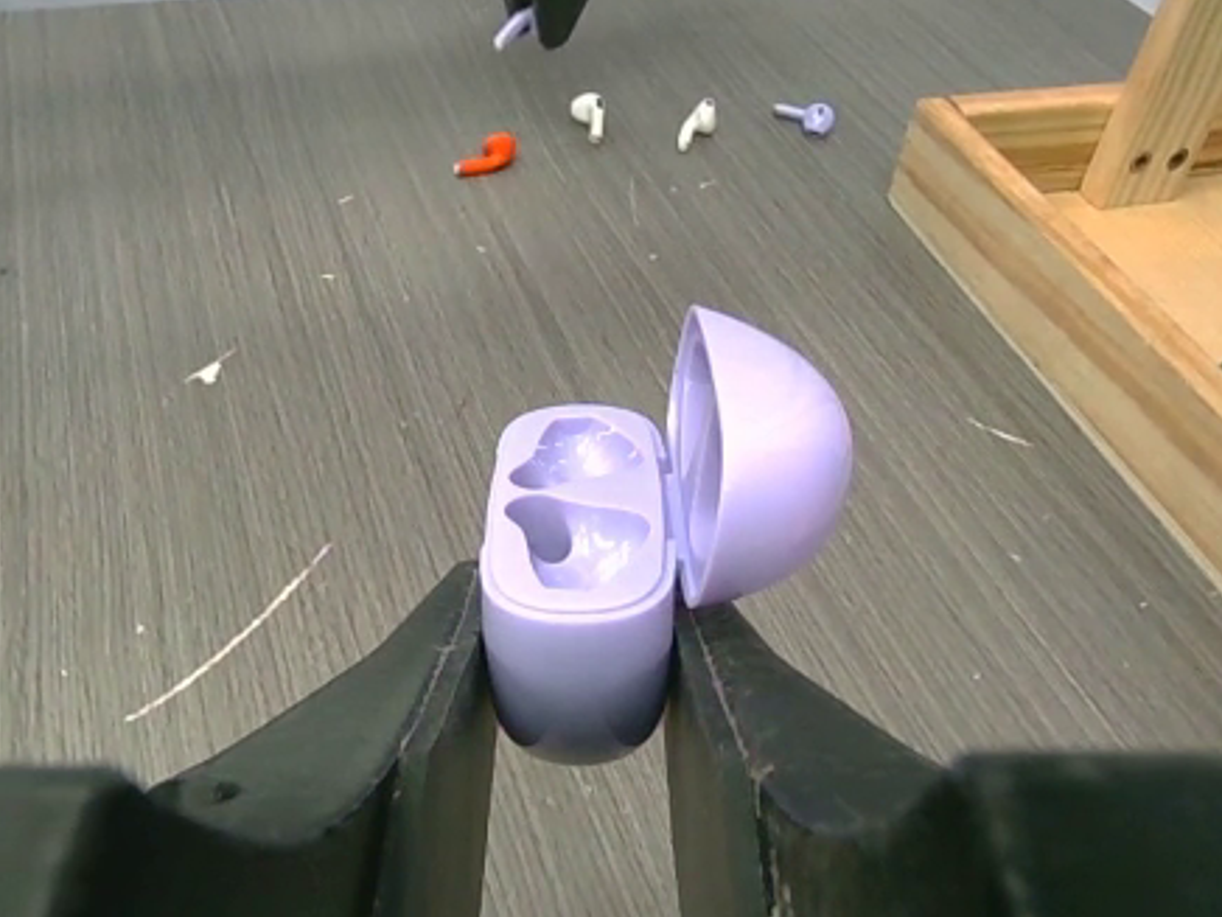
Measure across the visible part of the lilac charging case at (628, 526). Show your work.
Real size: about 4.6 cm
Edge pixels: (491, 676), (791, 350)
Size in the image = sqrt((791 - 491)^2 + (676 - 350)^2) = 443 px
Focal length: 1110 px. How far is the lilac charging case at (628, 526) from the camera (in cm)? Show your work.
Depth = focal length * real size / size in the image = 1110 * 4.6 / 443 = 11.5 cm
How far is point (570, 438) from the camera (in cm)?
13.7
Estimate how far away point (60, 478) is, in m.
0.36
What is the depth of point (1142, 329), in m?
0.38
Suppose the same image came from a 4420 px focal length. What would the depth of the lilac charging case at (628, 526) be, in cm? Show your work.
Depth = focal length * real size / size in the image = 4420 * 4.6 / 443 = 45.9 cm
